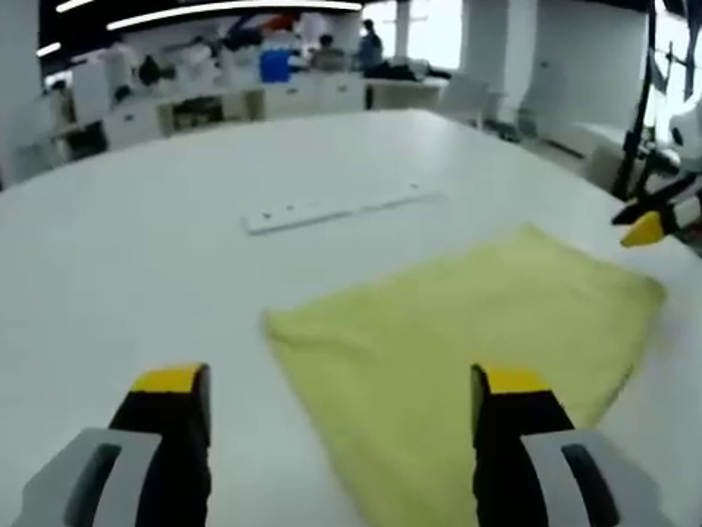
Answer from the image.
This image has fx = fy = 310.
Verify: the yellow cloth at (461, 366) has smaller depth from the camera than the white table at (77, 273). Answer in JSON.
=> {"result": true}
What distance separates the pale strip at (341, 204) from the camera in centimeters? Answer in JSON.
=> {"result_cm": 41.3}
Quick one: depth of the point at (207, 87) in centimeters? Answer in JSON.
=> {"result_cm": 173.2}
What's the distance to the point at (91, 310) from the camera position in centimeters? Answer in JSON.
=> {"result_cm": 23.0}
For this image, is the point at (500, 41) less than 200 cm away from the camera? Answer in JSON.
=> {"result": false}
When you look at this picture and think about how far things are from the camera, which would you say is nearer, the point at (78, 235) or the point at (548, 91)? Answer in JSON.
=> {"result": "point at (78, 235)"}
